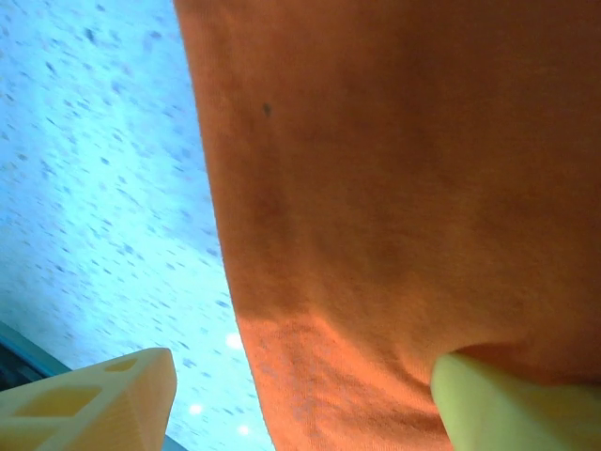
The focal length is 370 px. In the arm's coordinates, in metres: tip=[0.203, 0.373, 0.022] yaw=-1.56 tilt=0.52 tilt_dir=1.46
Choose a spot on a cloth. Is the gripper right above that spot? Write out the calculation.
Cloth: pixel (401, 147)
Going straight down, the gripper lands at: (322, 345)
Gap right in the picture ≈ 0.016 m
Gap up in the picture ≈ 0.054 m
Picture right, in the arm's axes = (cos(yaw), sin(yaw)) = (cos(-1.56), sin(-1.56)) = (0.011, -1.000)
Picture up, in the arm's axes = (-sin(yaw), cos(yaw)) = (1.000, 0.011)
Move = gap right * picture right + gap up * picture up = 0.016 * (0.011, -1.000) + 0.054 * (1.000, 0.011) = (0.054, -0.015) m
Target = tip + move = (0.203, 0.373) + (0.054, -0.015) = (0.257, 0.358) m
Distance to move = sqrt(0.054^2 + (-0.015)^2) = 0.056 m
Lined up (within 0.02 m)? 0.056 >= 0.02, so no
